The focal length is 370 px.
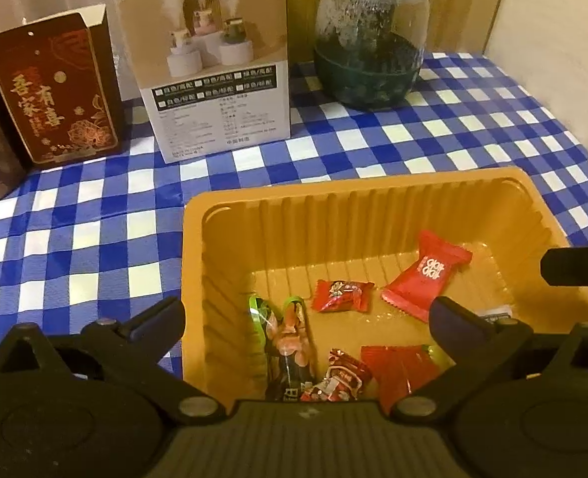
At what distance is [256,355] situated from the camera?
0.251 metres

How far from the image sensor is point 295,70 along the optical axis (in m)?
0.449

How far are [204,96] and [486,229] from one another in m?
0.279

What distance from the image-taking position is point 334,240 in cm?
28.4

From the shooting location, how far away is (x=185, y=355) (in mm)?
189

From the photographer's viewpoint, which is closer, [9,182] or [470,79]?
[9,182]

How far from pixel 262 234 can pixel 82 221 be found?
18.3 centimetres

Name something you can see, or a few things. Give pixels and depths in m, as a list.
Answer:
- small dark-red wrapper [343,380]: 0.221 m
- flat red packet [395,368]: 0.227 m
- green-edged packet [290,343]: 0.232 m
- white product box [213,58]: 0.280 m
- little red candy [343,295]: 0.266 m
- blue-and-white checked tabletop [468,133]: 0.399 m

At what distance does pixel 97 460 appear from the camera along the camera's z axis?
0.148 feet

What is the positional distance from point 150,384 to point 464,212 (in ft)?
0.917

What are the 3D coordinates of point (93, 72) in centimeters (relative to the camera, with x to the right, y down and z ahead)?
(-18.6, -14.9, 28.2)

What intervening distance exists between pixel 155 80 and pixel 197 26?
0.199 feet

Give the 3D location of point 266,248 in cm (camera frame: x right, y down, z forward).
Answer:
(-2.1, 0.7, 28.0)

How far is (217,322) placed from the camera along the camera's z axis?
220 millimetres

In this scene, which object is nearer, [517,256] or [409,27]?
[517,256]

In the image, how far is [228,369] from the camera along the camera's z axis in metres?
0.212

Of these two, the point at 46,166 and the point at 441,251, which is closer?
the point at 441,251

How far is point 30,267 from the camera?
0.917 ft
